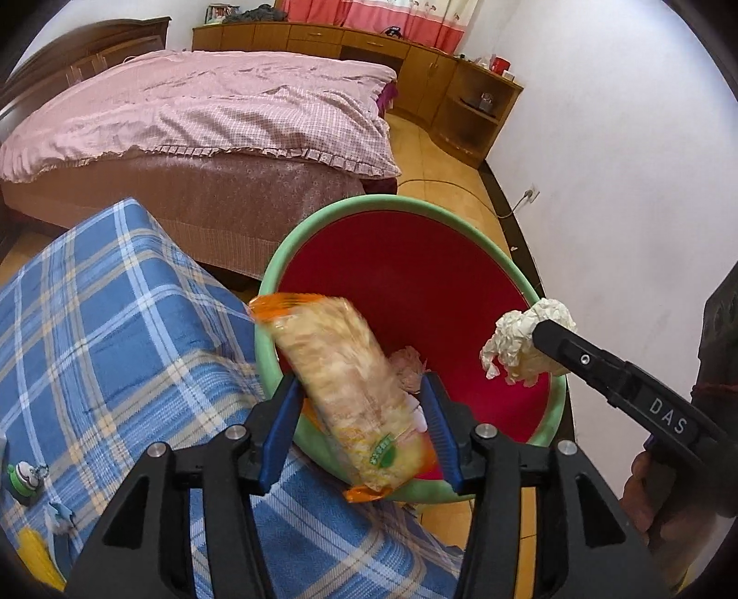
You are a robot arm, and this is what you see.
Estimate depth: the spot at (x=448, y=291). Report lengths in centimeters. 31.1 cm, roughly.
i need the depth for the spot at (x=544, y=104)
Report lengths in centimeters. 111.0 cm.
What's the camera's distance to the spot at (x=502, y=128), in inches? It's roughly 63.1 in from the lens.
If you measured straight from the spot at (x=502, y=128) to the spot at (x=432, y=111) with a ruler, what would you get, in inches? About 29.2 in, straight-line.
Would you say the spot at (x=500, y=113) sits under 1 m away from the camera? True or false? False
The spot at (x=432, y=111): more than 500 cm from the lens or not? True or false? False
